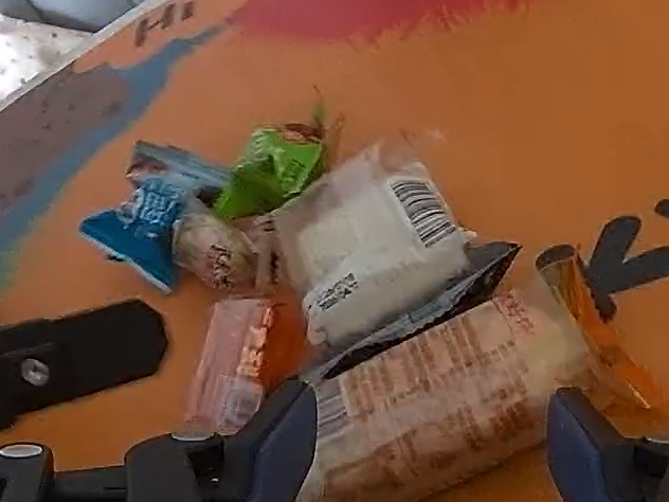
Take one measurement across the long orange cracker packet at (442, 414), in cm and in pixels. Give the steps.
Real size ≈ 3.7 cm
Edges: (411, 339), (468, 477)
Apparent size = sqrt((468 - 411)^2 + (477 - 339)^2) = 149 px
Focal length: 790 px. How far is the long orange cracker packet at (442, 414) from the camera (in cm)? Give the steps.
Distance = focal length * real size / apparent size = 790 * 3.7 / 149 = 19.6 cm
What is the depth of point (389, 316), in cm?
21.3
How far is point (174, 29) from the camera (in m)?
0.48
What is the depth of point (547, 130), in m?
0.27
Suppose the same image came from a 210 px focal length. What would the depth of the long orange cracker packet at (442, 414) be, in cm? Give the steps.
Distance = focal length * real size / apparent size = 210 * 3.7 / 149 = 5.2 cm
